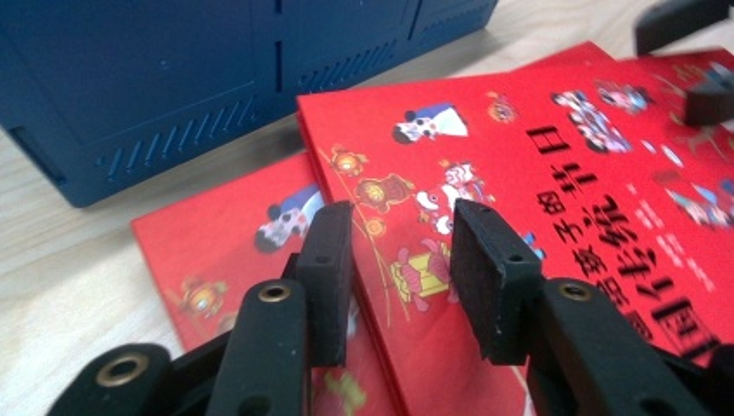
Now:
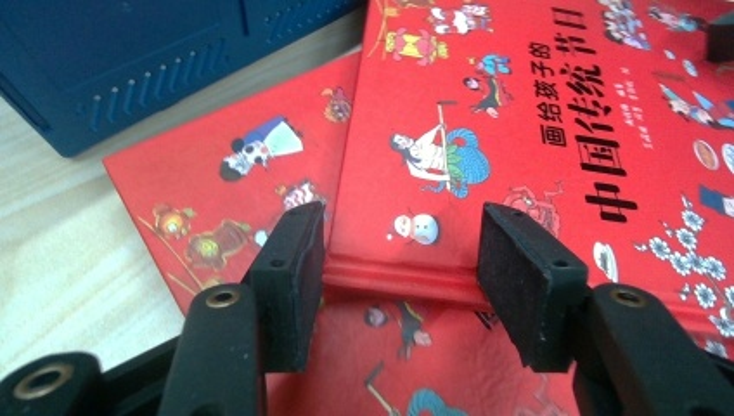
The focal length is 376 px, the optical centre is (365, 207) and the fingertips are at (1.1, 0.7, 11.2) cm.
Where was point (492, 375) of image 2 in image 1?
out of view
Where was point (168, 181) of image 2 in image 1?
[200, 249]
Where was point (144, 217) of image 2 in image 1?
[172, 290]
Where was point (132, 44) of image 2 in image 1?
[164, 98]
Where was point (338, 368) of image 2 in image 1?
out of view
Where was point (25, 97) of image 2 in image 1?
[43, 151]
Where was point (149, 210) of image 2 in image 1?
[178, 283]
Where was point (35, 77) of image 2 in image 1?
[59, 130]
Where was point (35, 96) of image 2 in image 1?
[54, 148]
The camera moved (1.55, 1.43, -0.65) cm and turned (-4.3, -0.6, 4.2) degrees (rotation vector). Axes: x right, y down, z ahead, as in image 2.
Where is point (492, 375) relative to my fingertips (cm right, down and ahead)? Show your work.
In image 1: out of view, so can't triangulate
Depth ≈ 10.6 cm
Right of the camera = (x − centre x) × depth / focal length = (492 − 365) × 10.6 / 376 = 3.6 cm
Down from the camera = (y − centre y) × depth / focal length = (375 − 207) × 10.6 / 376 = 4.7 cm
From the fingertips = (right, down, depth) − fingertips = (3.6, 4.7, 10.6) − (1.1, 0.7, 11.2) = (2.5, 4.0, -0.6) cm
Would closing now pinch that exact spot? no
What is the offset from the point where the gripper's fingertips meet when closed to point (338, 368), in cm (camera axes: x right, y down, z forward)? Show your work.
In image 1: out of view, so can't triangulate
Depth ≈ 10.3 cm
Right of the camera = (x − centre x) × depth / focal length = (338 − 365) × 10.3 / 376 = -0.7 cm
Down from the camera = (y − centre y) × depth / focal length = (368 − 207) × 10.3 / 376 = 4.4 cm
From the fingertips = (right, down, depth) − fingertips = (-0.7, 4.4, 10.3) − (1.1, 0.7, 11.2) = (-1.8, 3.7, -0.9) cm
Would closing now pinch that exact spot? no
